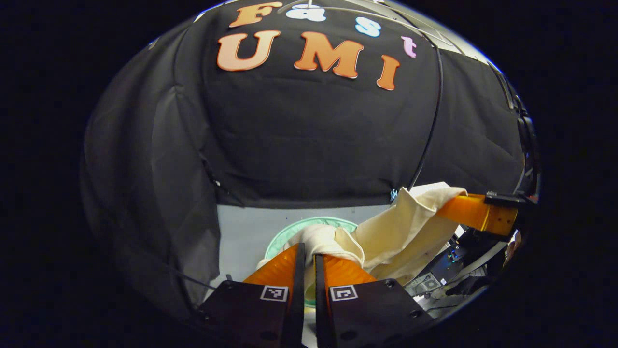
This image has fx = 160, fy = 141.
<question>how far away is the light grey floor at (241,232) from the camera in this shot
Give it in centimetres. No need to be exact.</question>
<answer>Roughly 89 centimetres.</answer>
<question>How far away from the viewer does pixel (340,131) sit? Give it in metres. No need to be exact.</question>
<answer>About 0.85 metres from the camera.</answer>
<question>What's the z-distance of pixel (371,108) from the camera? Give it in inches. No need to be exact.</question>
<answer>About 30 inches from the camera.</answer>
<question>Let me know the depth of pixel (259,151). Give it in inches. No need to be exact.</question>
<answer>Roughly 35 inches.</answer>
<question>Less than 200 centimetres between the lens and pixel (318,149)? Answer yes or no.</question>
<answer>Yes.</answer>
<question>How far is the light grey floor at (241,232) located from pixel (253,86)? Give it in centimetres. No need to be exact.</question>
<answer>I get 99 centimetres.</answer>
